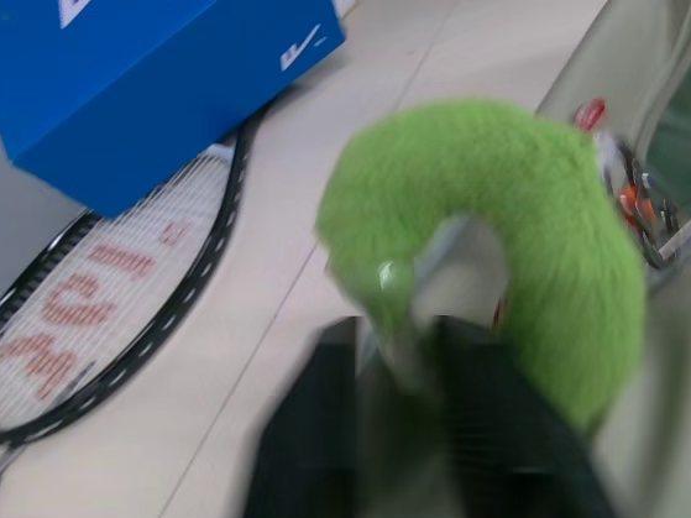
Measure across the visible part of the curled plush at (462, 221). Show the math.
Physical size ≈ 5.8 cm
Opposite edges: (339, 160), (644, 312)
Apparent size = √((644 − 339)² + (312 − 160)²) = 341 px
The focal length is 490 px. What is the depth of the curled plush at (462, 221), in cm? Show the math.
Depth = focal length × physical size ÷ apparent size = 490 × 5.8 ÷ 341 = 8.3 cm
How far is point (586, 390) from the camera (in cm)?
7.7
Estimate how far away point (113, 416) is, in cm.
35.4
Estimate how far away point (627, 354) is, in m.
0.07
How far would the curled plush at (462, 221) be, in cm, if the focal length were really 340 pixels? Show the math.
Depth = focal length × physical size ÷ apparent size = 340 × 5.8 ÷ 341 = 5.8 cm
